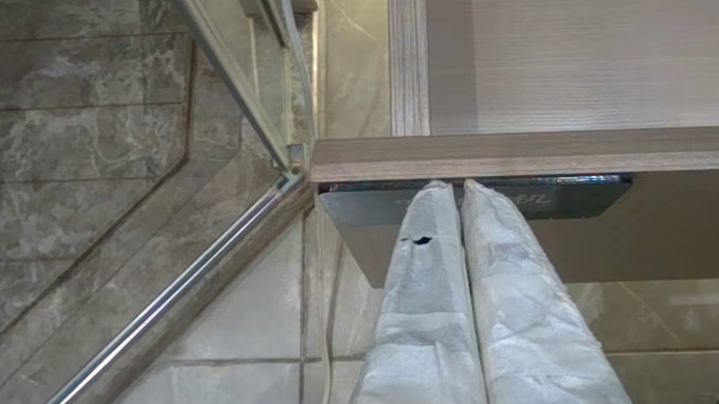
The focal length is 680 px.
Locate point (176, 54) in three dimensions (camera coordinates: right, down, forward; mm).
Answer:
(-188, -153, 725)

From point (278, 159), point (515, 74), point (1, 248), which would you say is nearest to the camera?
point (515, 74)

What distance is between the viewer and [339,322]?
2.121 feet

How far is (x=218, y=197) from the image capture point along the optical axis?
2.172 ft

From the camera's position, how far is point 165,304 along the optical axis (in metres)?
0.624

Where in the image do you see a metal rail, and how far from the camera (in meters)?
(72, 391), 0.614 meters

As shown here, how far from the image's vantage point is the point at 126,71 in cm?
72.3

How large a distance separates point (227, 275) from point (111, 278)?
10.9cm

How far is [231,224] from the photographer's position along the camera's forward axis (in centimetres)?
64.7

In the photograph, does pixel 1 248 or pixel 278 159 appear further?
pixel 1 248

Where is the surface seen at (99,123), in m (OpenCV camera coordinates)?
(-0.262, -0.078, 0.705)

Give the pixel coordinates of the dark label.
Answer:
(579, 195)

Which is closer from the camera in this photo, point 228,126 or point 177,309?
point 177,309

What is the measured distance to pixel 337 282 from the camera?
2.158 feet

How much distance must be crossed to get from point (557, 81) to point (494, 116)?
0.046 meters

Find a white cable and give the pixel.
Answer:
(328,383)

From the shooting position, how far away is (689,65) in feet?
1.350

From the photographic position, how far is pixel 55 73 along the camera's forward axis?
0.728 metres

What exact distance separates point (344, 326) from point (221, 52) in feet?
1.048

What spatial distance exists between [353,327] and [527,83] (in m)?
0.317
